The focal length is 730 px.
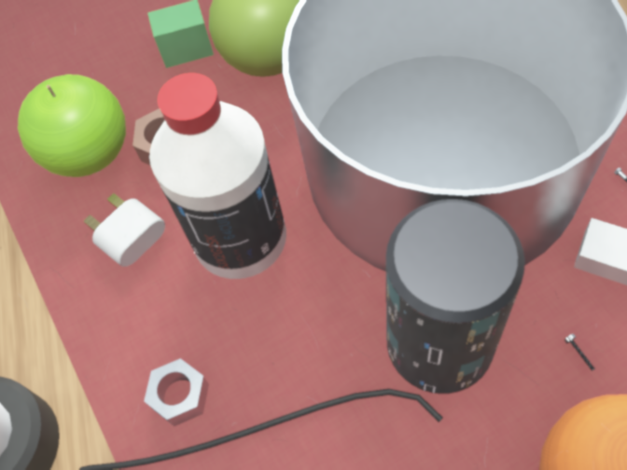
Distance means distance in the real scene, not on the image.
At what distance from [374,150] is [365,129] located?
0.066ft

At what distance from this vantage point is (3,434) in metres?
0.406

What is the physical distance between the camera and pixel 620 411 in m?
0.354

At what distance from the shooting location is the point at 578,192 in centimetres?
41.8

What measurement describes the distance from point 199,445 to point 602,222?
285mm

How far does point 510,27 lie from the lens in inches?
20.15

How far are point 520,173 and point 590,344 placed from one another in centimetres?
12.6

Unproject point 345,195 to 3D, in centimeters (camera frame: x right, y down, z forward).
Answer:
(1.9, -2.3, 41.9)

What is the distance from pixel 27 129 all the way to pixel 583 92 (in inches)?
14.61

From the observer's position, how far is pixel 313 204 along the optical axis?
0.508 meters

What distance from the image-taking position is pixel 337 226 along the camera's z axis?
0.473 m

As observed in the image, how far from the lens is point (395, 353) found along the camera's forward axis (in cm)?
42.0

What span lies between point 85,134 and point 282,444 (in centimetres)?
23.9

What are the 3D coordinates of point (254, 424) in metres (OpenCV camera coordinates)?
(-0.035, 0.114, 0.438)

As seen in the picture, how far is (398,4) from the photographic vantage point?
0.509 meters

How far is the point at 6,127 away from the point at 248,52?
0.200 meters

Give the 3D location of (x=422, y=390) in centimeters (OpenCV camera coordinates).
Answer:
(6.6, 9.4, 43.9)

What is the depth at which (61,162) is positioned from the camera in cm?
49.6
